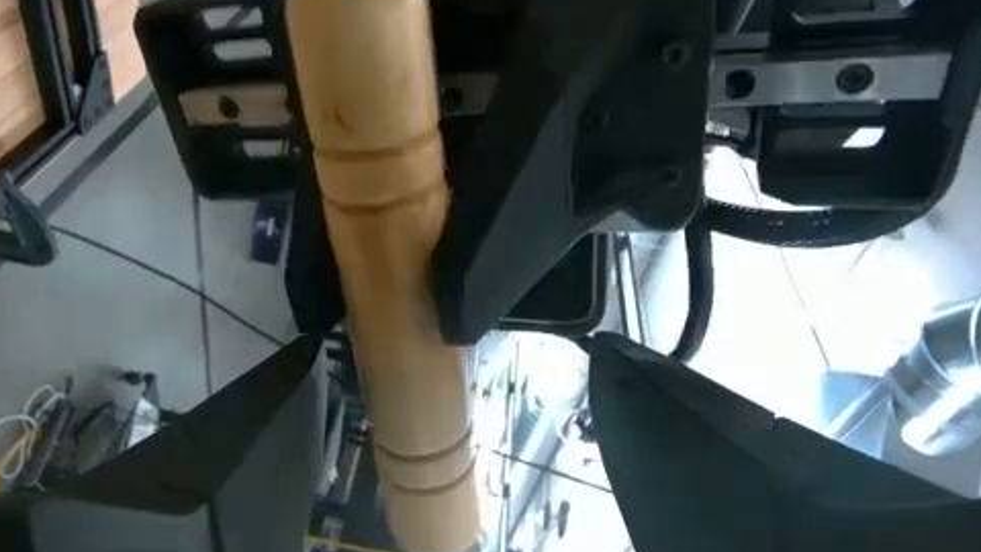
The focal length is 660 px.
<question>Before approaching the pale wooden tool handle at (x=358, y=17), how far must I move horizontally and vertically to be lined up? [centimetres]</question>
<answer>left by 1.5 cm and up by 5.4 cm</answer>
